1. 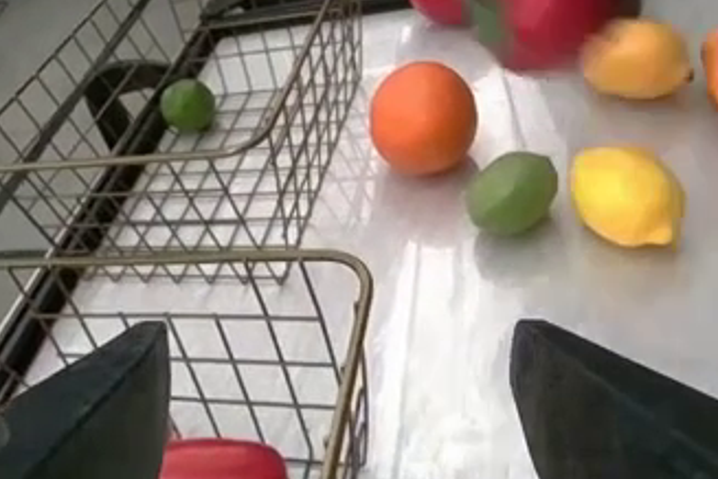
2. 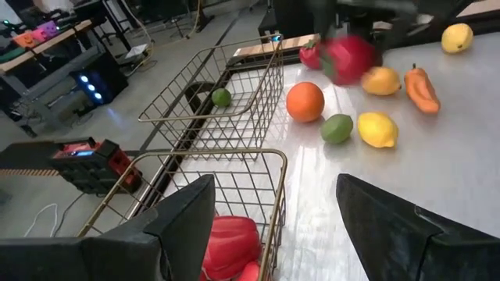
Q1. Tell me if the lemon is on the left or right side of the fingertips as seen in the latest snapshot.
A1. Right

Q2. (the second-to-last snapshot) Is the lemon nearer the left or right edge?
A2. Right

